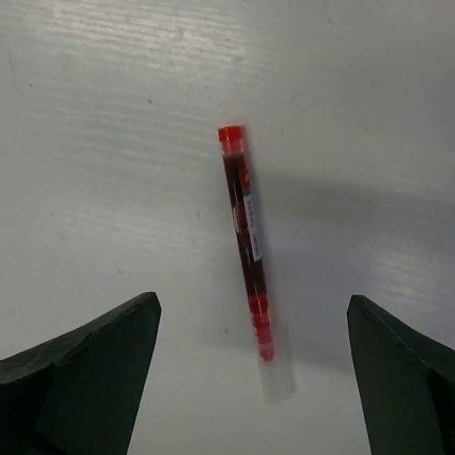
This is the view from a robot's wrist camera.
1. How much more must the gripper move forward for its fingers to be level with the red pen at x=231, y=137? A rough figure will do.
6 centimetres
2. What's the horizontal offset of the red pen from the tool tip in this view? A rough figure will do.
1 centimetre to the left
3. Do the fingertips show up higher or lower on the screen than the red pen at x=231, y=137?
lower
